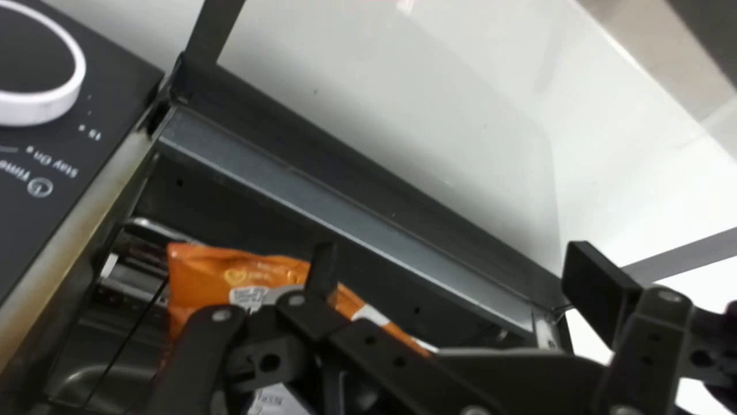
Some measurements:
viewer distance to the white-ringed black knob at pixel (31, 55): 13.7 centimeters
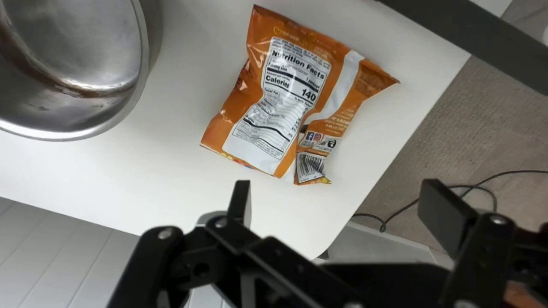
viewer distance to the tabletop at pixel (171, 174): 33.4 centimeters
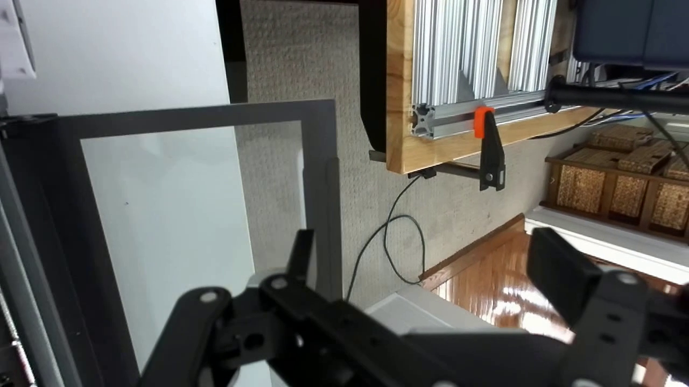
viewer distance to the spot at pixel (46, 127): 19.8 centimeters
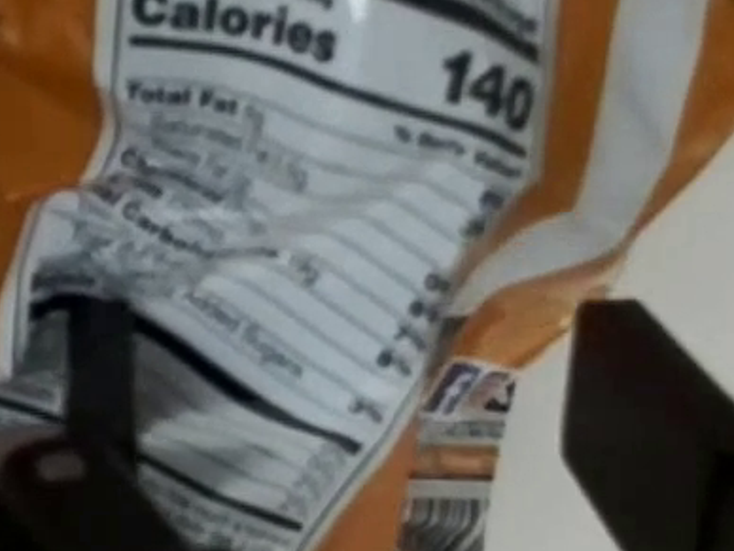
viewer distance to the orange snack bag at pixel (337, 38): 13.6 centimeters
